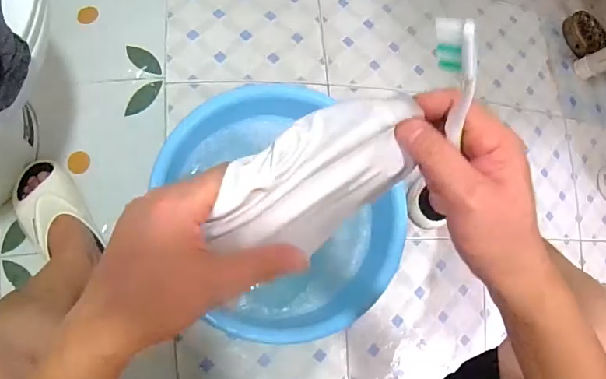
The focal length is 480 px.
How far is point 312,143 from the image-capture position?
0.918 feet

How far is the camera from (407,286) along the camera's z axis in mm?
863

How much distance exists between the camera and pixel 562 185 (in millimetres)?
992

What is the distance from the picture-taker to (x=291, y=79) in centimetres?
87.5

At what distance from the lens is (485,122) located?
25.5 centimetres

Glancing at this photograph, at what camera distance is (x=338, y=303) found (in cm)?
70.9

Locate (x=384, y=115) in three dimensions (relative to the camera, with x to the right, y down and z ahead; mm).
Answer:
(44, -42, 260)

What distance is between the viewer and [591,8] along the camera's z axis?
118.7 cm

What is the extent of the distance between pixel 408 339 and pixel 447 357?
92 mm

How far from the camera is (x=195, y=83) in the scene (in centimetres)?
83.2

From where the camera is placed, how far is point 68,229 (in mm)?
654

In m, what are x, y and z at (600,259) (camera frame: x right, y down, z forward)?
(0.718, 0.125, 0.989)

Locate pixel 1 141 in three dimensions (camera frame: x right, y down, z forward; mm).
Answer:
(-449, -98, 625)
